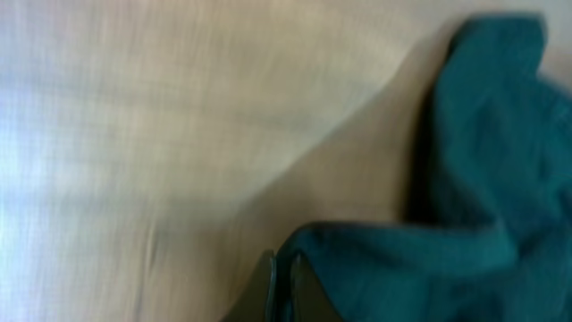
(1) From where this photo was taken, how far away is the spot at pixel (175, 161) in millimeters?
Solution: 125 millimetres
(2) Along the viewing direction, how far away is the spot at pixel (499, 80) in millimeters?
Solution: 263 millimetres
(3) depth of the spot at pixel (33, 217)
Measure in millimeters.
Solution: 98 millimetres
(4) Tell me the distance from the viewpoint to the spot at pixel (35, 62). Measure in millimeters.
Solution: 107 millimetres
